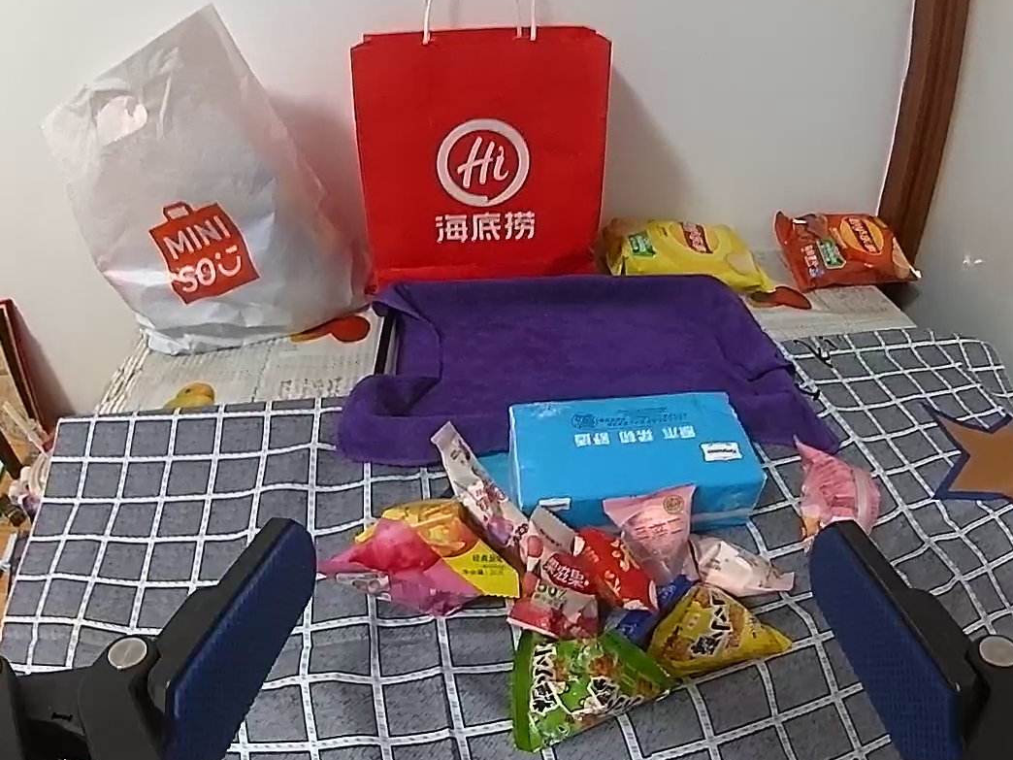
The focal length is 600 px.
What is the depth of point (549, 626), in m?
0.28
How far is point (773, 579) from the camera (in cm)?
33.6
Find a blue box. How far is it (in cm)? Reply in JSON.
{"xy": [634, 457], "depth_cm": 36.0}
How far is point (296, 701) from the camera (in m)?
0.26
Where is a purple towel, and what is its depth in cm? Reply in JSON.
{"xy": [566, 341], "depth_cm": 55.2}
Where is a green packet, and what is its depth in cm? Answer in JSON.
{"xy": [580, 690], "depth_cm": 25.5}
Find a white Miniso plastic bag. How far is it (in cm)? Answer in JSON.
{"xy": [202, 205], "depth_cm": 43.6}
